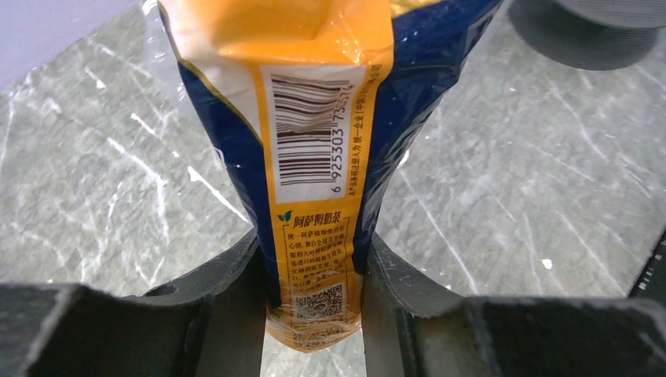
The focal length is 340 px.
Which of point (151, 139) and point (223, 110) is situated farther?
point (151, 139)

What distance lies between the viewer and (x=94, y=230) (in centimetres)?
36.0

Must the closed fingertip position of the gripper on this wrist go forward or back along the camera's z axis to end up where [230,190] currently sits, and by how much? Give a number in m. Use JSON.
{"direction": "forward", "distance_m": 0.227}

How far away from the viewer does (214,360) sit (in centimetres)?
6.9

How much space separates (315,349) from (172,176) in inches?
12.17

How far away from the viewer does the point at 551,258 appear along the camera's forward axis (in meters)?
0.342

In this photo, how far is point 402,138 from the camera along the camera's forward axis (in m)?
0.076

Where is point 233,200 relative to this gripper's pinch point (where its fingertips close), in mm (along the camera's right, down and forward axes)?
(-102, -6, 222)

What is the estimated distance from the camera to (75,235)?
1.174 ft

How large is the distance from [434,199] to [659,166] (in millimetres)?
261

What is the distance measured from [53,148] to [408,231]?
16.72 inches

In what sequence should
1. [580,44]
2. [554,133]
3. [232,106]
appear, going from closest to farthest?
1. [232,106]
2. [554,133]
3. [580,44]

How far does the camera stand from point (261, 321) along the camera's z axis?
0.378ft

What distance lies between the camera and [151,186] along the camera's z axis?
14.92 inches

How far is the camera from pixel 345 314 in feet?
0.410

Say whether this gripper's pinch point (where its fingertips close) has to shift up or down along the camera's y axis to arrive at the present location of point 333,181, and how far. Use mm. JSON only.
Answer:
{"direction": "up", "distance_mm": 19}

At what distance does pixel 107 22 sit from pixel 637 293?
0.722 meters

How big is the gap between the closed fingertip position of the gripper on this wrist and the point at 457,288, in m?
0.237

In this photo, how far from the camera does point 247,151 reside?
0.070 meters

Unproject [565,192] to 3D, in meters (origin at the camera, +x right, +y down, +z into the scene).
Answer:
(0.256, 0.002, 0.369)

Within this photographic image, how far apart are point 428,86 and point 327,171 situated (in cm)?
2.7

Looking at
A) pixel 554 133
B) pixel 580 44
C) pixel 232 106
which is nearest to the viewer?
pixel 232 106

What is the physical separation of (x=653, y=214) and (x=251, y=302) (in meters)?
0.450

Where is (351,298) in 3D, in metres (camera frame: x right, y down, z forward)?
(0.007, 0.038, 0.119)

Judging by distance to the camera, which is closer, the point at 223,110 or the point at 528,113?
the point at 223,110

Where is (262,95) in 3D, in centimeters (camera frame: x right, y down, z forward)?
(-1.3, -1.7, 6.1)

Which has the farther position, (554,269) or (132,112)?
(132,112)
